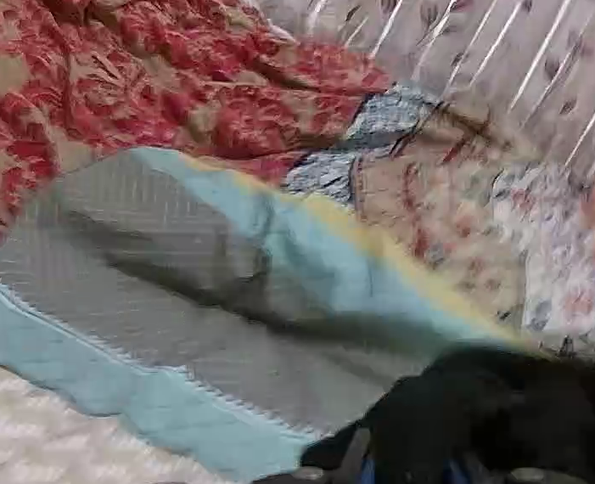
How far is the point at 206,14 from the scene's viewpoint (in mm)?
908

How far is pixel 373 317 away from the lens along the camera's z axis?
2.009ft

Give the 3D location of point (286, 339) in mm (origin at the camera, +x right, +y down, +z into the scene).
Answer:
(-12, 97, 635)

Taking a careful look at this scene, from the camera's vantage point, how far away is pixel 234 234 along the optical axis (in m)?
0.648

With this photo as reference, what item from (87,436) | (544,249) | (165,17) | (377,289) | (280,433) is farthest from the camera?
(165,17)

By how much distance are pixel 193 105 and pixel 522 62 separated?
26.39 inches

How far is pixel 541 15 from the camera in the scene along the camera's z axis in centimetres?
108.7

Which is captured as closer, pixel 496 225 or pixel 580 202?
pixel 496 225

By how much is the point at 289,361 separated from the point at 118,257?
0.200 m

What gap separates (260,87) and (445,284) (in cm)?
40.6

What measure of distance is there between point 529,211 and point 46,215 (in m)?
0.585

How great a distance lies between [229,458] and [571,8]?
103.4 centimetres

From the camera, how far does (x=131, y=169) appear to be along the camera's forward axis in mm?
672

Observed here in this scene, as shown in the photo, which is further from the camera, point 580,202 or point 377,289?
point 580,202

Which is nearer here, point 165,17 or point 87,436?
point 87,436

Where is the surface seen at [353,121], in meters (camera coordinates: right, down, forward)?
(0.073, -0.163, 0.846)

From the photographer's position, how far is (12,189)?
1.980 ft

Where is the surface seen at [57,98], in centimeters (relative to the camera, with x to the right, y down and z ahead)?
(-27.4, -16.1, 66.5)

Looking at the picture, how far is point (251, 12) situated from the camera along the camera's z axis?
0.970 meters

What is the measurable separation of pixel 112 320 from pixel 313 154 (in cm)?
36.9

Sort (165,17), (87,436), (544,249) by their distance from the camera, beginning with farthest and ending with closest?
1. (165,17)
2. (544,249)
3. (87,436)

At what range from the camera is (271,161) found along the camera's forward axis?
80.2 cm

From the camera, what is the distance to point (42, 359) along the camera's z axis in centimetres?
49.2
